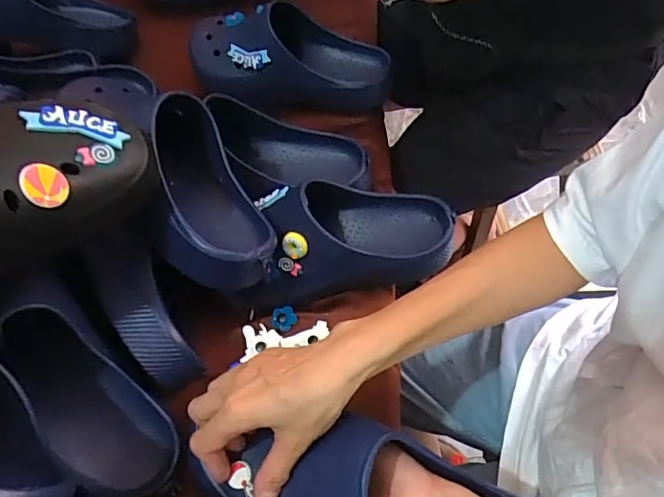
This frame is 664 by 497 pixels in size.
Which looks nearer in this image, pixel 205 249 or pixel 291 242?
pixel 205 249

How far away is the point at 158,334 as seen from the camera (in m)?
0.449

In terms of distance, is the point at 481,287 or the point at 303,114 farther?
the point at 303,114

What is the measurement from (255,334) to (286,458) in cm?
18.0

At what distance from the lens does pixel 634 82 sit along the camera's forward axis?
62.0 cm

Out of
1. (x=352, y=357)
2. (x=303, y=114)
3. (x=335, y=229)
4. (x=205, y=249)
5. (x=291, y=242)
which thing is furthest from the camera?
(x=303, y=114)

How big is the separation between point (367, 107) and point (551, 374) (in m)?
0.391

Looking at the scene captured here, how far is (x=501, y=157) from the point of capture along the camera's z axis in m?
0.666

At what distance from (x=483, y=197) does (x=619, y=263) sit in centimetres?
36.1

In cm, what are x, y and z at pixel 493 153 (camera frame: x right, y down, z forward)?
(21.4, -12.5, 66.6)

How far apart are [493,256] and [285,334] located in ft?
0.758

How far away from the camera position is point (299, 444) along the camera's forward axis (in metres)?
0.349

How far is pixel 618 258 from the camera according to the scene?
35.0 cm

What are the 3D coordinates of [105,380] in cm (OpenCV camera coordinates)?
(-19.0, 11.3, 44.6)

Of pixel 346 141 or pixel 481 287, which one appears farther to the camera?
pixel 346 141

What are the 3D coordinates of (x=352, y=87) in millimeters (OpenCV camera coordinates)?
(27, -196, 645)

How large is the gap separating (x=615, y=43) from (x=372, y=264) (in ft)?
1.274

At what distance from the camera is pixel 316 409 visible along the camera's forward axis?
0.335m

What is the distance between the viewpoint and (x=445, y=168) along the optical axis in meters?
0.691

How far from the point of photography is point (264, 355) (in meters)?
0.374

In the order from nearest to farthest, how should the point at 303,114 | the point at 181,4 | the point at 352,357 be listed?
the point at 352,357
the point at 303,114
the point at 181,4

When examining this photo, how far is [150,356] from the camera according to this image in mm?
445

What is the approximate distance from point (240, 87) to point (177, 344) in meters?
0.376
